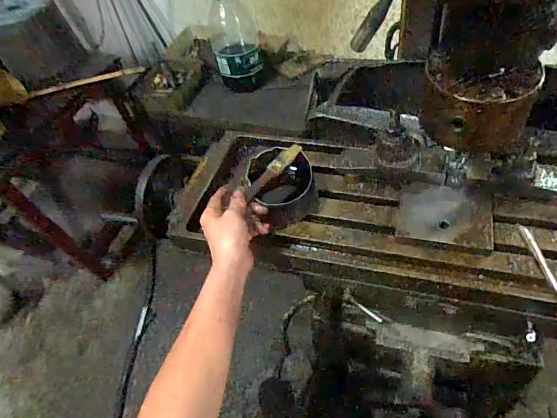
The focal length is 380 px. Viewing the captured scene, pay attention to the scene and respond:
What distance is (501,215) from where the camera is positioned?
1.650ft

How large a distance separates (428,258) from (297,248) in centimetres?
18.5

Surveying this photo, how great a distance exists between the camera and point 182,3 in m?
1.871

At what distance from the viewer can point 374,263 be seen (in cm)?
51.6

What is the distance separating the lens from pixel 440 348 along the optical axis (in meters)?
0.583

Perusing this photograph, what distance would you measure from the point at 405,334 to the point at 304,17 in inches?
59.37

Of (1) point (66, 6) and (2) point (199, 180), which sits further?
(1) point (66, 6)

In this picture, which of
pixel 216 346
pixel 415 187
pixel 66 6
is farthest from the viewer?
pixel 66 6

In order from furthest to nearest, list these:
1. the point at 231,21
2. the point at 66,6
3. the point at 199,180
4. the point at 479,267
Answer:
the point at 66,6 > the point at 231,21 > the point at 199,180 > the point at 479,267

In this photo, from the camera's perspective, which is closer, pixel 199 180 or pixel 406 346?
pixel 406 346

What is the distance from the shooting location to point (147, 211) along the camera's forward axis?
0.736 metres

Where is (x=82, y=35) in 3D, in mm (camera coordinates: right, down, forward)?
(-892, -804, 1931)

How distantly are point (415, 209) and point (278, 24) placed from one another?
1.509 m

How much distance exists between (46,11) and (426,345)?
154.1 cm

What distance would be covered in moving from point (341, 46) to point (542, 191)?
1391 mm

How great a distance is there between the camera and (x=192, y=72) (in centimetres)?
170.3

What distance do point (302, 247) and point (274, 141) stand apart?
23.0 centimetres

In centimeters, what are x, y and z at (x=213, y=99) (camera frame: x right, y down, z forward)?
(-27.6, -48.8, 177.3)

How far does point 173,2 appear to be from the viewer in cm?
189.4

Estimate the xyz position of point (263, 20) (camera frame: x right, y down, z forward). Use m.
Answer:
(-0.053, -0.852, 1.765)

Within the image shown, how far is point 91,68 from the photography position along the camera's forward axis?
154.2 centimetres

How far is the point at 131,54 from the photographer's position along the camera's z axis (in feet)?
6.703

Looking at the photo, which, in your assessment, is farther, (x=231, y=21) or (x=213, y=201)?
(x=231, y=21)
